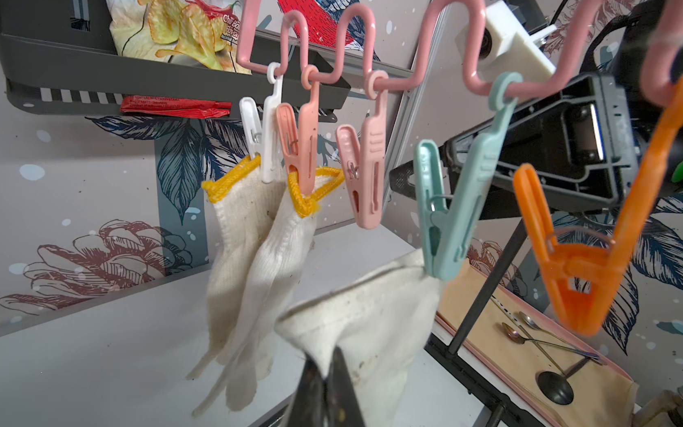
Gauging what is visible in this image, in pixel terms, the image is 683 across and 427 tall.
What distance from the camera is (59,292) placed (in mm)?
418

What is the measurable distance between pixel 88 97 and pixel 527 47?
1.168ft

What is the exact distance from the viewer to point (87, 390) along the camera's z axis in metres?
0.331

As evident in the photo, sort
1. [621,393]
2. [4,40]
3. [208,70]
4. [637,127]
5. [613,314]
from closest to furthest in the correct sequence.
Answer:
1. [637,127]
2. [4,40]
3. [208,70]
4. [621,393]
5. [613,314]

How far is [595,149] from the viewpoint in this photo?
0.144 m

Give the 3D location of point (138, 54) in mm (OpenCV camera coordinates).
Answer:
(-208, -151, 259)

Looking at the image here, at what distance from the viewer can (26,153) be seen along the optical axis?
332 millimetres

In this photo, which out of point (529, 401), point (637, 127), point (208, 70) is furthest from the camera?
point (529, 401)

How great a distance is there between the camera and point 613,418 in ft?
1.677

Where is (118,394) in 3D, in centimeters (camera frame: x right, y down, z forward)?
(-28.7, 21.8, 33.8)

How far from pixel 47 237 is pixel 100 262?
0.274ft

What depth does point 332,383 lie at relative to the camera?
0.078 metres

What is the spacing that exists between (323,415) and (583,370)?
73.8cm

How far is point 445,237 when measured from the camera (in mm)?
121

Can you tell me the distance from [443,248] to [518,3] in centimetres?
17.1

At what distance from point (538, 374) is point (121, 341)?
0.718 m

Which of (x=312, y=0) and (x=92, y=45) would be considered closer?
(x=92, y=45)

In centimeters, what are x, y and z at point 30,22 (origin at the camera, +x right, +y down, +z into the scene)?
(-32.2, -18.5, 25.2)

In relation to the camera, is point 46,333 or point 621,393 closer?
point 46,333

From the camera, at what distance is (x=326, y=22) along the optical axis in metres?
0.556

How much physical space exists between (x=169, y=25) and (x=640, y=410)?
87.7cm

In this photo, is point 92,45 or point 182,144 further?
point 182,144

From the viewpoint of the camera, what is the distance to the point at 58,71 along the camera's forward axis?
0.206 metres
